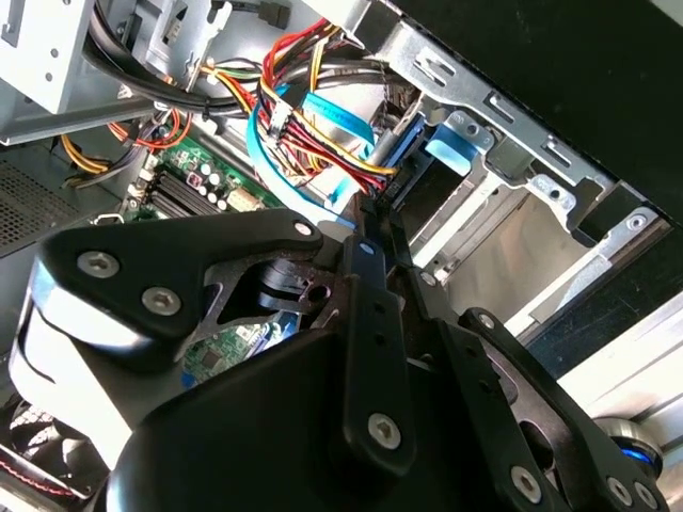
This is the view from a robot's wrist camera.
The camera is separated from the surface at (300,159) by 26 centimetres.
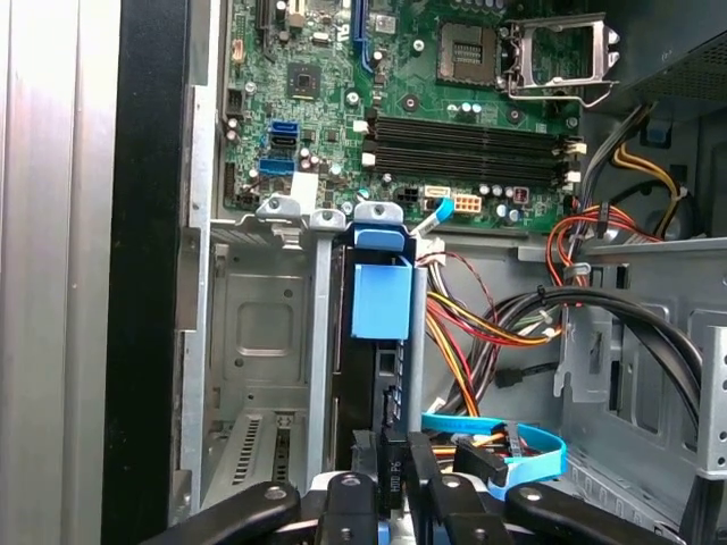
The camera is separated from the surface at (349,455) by 16 centimetres.
